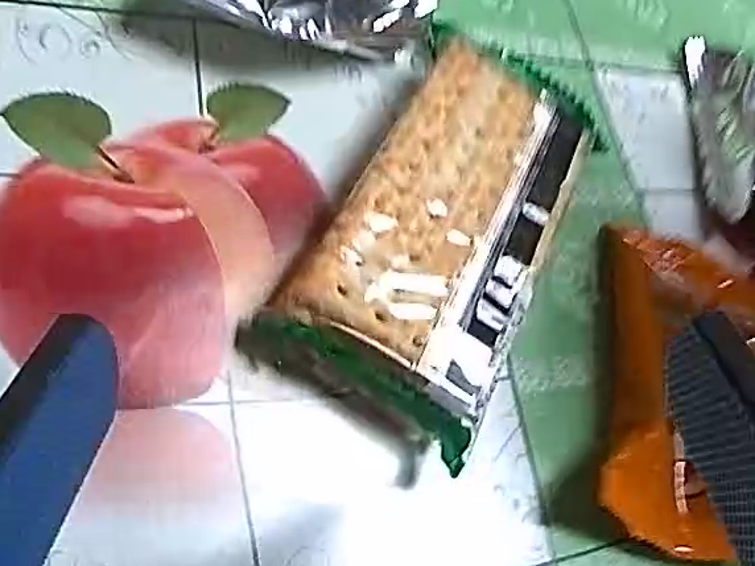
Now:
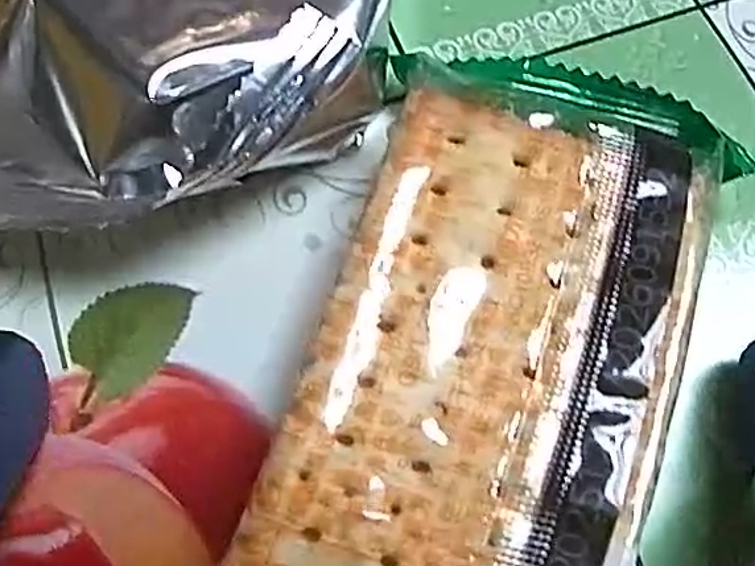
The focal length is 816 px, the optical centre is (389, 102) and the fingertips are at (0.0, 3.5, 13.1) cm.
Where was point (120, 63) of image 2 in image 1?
out of view
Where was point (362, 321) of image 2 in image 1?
[416, 137]
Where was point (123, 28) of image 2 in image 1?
out of view
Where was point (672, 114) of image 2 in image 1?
[573, 106]
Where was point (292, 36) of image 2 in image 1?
out of view
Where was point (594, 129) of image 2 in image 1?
[538, 94]
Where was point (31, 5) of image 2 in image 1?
out of view
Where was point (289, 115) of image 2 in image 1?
[387, 25]
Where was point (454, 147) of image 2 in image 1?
[471, 73]
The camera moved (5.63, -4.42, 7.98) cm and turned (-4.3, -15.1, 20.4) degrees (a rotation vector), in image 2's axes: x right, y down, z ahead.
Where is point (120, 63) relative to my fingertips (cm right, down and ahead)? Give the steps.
Same point in image 1: out of view, so can't triangulate
Estimated depth ≈ 11.5 cm
Right of the camera = (x - centre x) × depth / focal length = (120 - 389) × 11.5 / 816 = -3.8 cm
Down from the camera = (y - centre y) × depth / focal length = (63 - 102) × 11.5 / 816 = -0.5 cm
Offset = (right, down, depth) - fingertips = (-3.8, -0.5, 11.5) - (0.0, 3.5, 13.1) = (-3.8, -4.0, -1.6) cm
Would the fingertips close on that exact spot? no
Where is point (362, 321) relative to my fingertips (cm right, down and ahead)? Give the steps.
Same point in image 1: (416, 137)
Lens distortion: small
Without the rotation = (416, 137) rotated by (4.3, 15.1, -20.4) degrees = (634, 25)
Shift in y = 25 - 321 = -296 px
Pixels from centre = 25 - 102 = -77 px
Depth = (focal length × move down - pixels from centre × move ahead) / shift = (816 × (-4.42) - (-77) × 7.98) / (-296) = (-3606.72 - (-614.46)) / (-296) = -2992.26 / (-296) = 10.1 cm
Right of the camera = (x - centre x) × depth / focal length = (362 - 389) × 10.1 / 816 = -0.3 cm
Down from the camera = (y - centre y) × depth / focal length = (321 - 102) × 10.1 / 816 = 2.7 cm
Offset = (right, down, depth) - fingertips = (-0.3, 2.7, 10.1) - (0.0, 3.5, 13.1) = (-0.3, -0.8, -3.0) cm
Would the fingertips close on that exact spot? maybe
